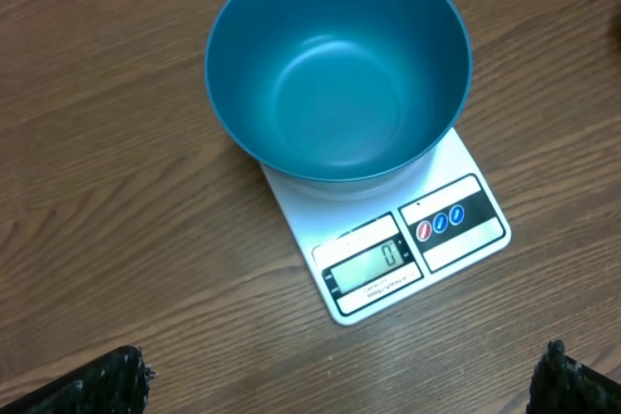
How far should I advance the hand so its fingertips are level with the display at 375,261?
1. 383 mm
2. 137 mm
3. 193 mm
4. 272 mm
3

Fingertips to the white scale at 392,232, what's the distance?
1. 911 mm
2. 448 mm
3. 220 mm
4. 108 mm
3

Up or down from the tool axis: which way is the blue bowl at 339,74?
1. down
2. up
2

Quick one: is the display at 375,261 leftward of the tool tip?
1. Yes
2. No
2

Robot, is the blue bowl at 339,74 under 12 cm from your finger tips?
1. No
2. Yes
1

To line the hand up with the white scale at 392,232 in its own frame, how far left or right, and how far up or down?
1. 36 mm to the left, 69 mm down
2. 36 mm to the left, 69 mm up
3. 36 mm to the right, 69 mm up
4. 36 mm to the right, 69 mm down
4

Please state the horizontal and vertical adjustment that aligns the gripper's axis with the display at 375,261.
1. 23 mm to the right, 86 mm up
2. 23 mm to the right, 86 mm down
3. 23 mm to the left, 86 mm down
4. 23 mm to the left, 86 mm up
2

